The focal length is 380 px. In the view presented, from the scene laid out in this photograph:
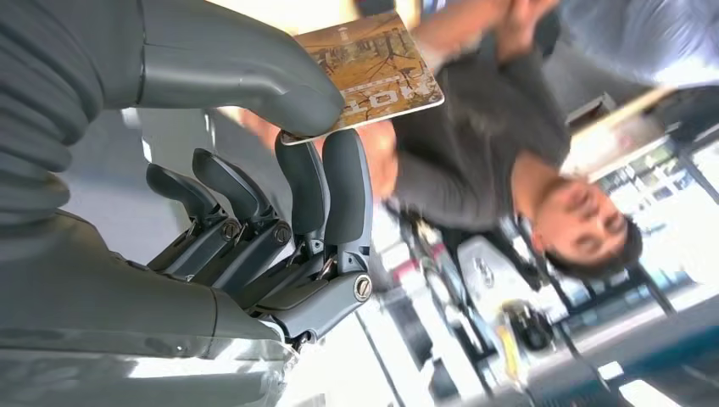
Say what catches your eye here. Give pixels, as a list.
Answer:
- card [374,71]

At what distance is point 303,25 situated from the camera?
54.1 cm
